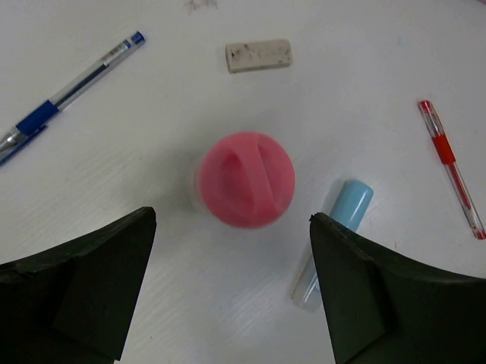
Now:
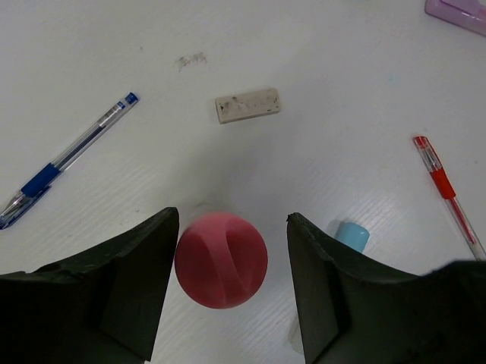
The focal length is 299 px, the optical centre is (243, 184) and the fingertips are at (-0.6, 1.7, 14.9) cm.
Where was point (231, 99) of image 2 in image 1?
[243, 47]
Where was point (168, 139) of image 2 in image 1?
[176, 85]
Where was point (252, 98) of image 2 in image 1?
[264, 48]
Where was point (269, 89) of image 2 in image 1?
[281, 40]
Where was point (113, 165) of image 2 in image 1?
[116, 108]
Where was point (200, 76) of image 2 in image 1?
[211, 21]
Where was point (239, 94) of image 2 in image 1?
[251, 42]
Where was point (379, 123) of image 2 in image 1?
[386, 85]
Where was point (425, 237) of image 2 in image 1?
[424, 200]
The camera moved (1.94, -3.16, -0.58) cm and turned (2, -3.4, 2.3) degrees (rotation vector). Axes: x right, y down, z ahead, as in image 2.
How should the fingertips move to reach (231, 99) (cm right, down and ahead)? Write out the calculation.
Same point in image 1: (243, 47)
Lens distortion: small
With the camera's turn undone = (243, 47) rotated by (-2, 3.4, -2.3) degrees = (255, 59)
Disparity in y = 59 - 99 = -40 px
Pixels from centre = 59 - 184 = -125 px
Depth = (focal length * move down - pixels from centre * move ahead) / disparity = (299 * (-3.16) - (-125) * (-0.58)) / (-40) = (-944.84 - 72.5) / (-40) = -1017.34 / (-40) = 25.4 cm
Right of the camera = (x - centre x) * depth / focal length = (231 - 243) * 25.4 / 299 = -1.0 cm
Down from the camera = (y - centre y) * depth / focal length = (99 - 184) * 25.4 / 299 = -7.2 cm
From the fingertips = (right, down, depth) - fingertips = (-1.0, -7.2, 25.4) - (-0.6, 1.7, 14.9) = (-0.4, -8.9, 10.5) cm
Between the fingers? no
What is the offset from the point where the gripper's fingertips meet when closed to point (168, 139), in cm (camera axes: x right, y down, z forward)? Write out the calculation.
Same point in image 1: (176, 85)
Lens distortion: small
With the camera's turn undone = (176, 85) rotated by (-2, 3.4, -2.3) degrees = (191, 100)
Disparity in y = 100 - 139 = -39 px
Pixels from centre = 100 - 184 = -84 px
Depth = (focal length * move down - pixels from centre * move ahead) / disparity = (299 * (-3.16) - (-84) * (-0.58)) / (-39) = (-944.84 - 48.72) / (-39) = -993.56 / (-39) = 25.5 cm
Right of the camera = (x - centre x) * depth / focal length = (168 - 243) * 25.5 / 299 = -6.4 cm
Down from the camera = (y - centre y) * depth / focal length = (139 - 184) * 25.5 / 299 = -3.8 cm
From the fingertips = (right, down, depth) - fingertips = (-6.4, -3.8, 25.5) - (-0.6, 1.7, 14.9) = (-5.8, -5.5, 10.6) cm
Between the fingers? no
